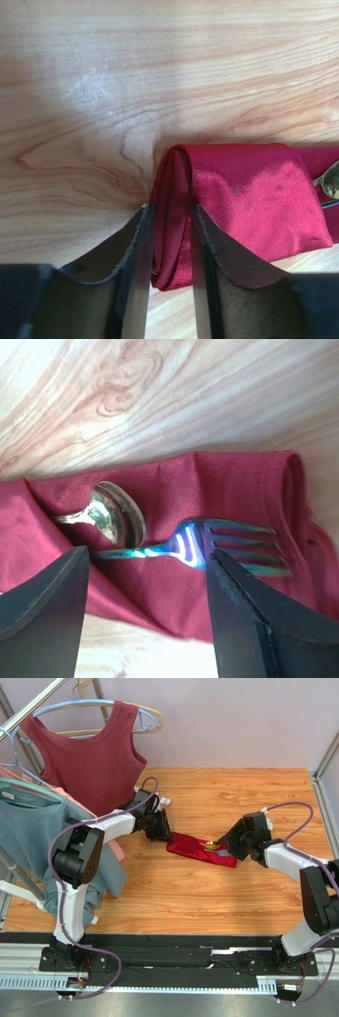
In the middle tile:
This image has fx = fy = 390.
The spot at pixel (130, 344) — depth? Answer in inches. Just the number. 6.7
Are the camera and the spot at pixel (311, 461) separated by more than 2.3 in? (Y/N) Y
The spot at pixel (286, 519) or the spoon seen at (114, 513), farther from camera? spoon seen at (114, 513)
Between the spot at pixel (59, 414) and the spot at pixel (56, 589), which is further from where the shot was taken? spot at pixel (59, 414)
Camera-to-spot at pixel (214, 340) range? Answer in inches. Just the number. 5.9
